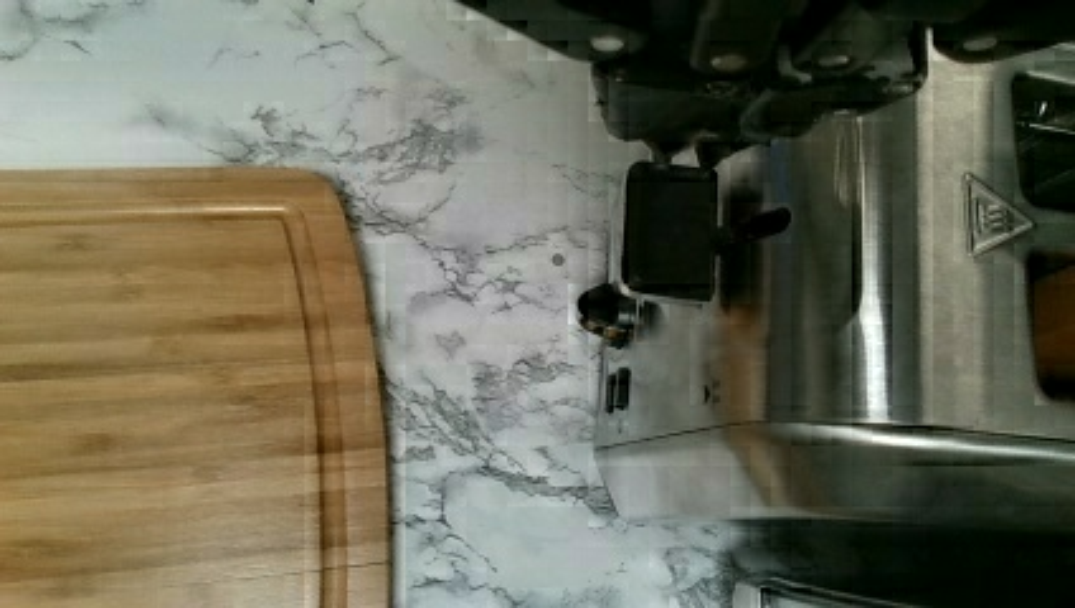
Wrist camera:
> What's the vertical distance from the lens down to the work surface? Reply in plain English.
The camera is 34.7 cm above the work surface.
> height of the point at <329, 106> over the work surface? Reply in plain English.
The point at <329, 106> is 0.0 cm above the work surface.
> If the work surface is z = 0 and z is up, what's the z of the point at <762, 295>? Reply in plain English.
Relative to the work surface, the height of the point at <762, 295> is 16.1 cm.
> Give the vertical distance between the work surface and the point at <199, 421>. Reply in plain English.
The point at <199, 421> is 1.9 cm above the work surface.
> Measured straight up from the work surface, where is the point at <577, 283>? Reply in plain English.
The point at <577, 283> is 0.0 cm above the work surface.
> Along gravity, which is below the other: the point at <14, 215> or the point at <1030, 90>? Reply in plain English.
The one that's lower is the point at <14, 215>.
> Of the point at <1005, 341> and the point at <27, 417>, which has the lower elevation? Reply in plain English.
The one that's lower is the point at <27, 417>.
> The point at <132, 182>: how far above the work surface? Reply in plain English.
The point at <132, 182> is 1.9 cm above the work surface.
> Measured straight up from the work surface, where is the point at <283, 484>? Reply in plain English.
Measured up from the work surface, the point at <283, 484> is at 1.9 cm.
